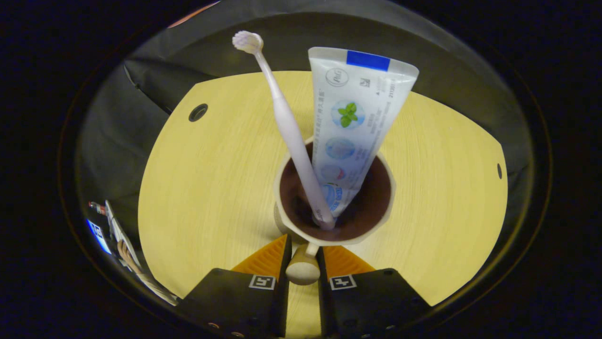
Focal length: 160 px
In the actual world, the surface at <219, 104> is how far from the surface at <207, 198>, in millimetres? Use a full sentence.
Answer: Taking depth into account, the surface at <219, 104> and the surface at <207, 198> are 231 mm apart.
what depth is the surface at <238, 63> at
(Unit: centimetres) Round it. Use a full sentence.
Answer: From the lens, the surface at <238, 63> is about 31 cm away.
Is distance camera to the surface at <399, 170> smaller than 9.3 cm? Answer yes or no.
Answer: no
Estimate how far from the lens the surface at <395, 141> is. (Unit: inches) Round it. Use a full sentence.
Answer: The z-distance from the camera to the surface at <395, 141> is 8 in.
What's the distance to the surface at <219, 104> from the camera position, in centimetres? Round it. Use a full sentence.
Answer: The camera sees the surface at <219, 104> at a depth of 28 cm.
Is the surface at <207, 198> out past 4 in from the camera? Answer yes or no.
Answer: yes
